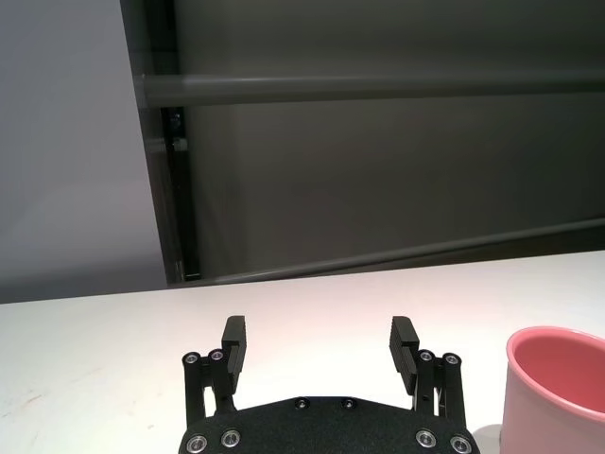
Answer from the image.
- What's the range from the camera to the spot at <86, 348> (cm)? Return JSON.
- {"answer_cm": 33.9}
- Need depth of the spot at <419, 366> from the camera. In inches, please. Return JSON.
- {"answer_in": 5.6}
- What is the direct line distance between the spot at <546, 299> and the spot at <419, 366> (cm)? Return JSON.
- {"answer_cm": 34.0}
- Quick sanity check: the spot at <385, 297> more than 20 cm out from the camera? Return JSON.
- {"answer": true}
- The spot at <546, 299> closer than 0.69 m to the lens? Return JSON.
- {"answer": true}
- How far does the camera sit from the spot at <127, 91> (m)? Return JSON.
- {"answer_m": 0.411}
